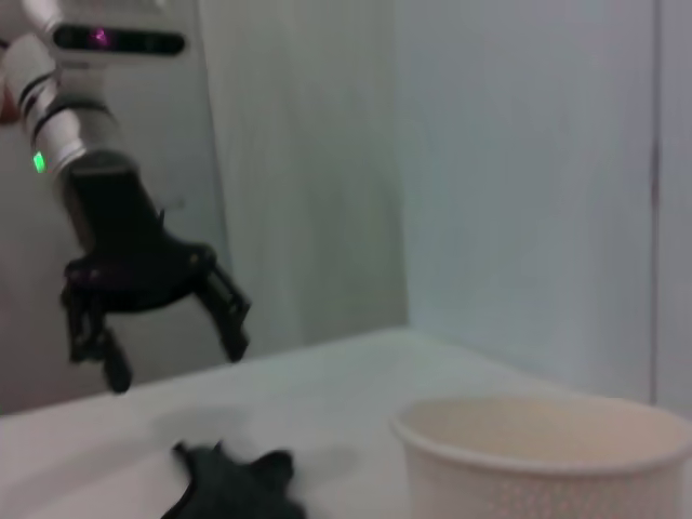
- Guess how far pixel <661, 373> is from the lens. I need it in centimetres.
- 54.9 centimetres.
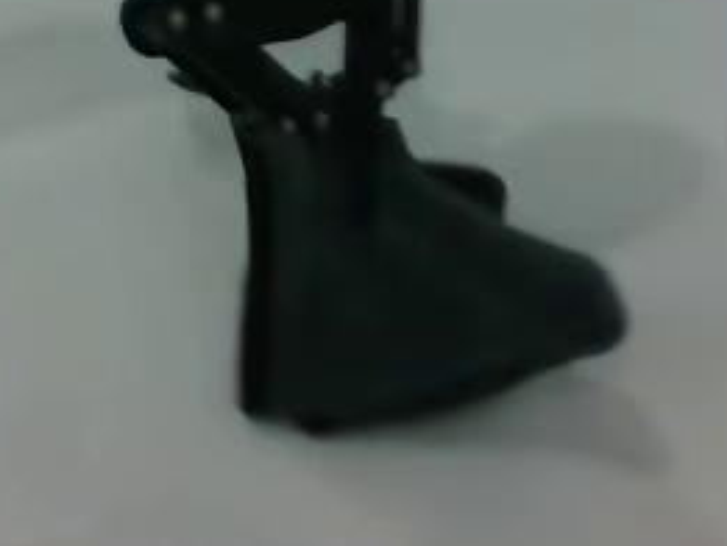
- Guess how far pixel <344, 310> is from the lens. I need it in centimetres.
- 42.7 centimetres.
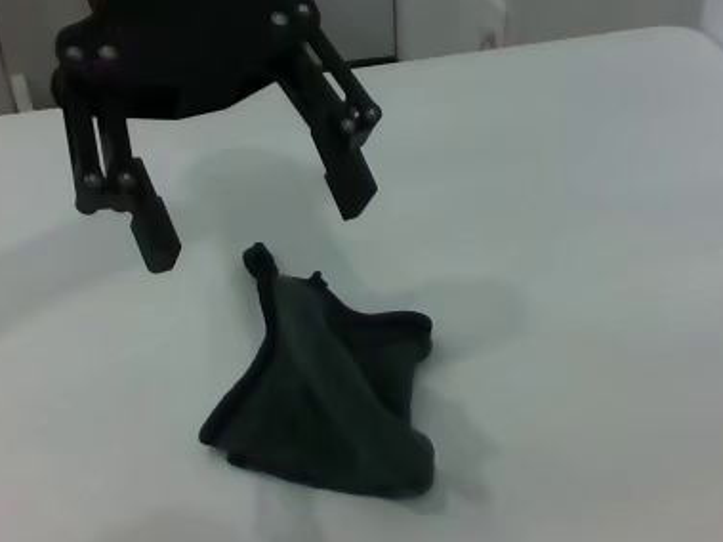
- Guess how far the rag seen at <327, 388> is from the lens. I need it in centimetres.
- 48.1 centimetres.
